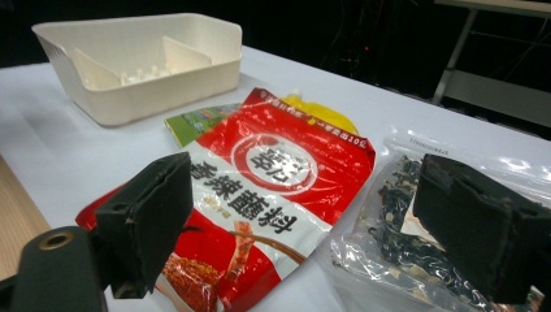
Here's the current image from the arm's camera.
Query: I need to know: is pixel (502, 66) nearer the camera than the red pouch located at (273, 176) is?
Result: no
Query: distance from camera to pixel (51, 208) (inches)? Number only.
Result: 9.1
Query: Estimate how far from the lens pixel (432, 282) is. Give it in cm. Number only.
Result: 15.5
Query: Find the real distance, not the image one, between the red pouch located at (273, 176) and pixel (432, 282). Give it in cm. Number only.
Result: 14.2
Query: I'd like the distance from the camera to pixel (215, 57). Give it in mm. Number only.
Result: 479
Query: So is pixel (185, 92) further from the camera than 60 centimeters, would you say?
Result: no
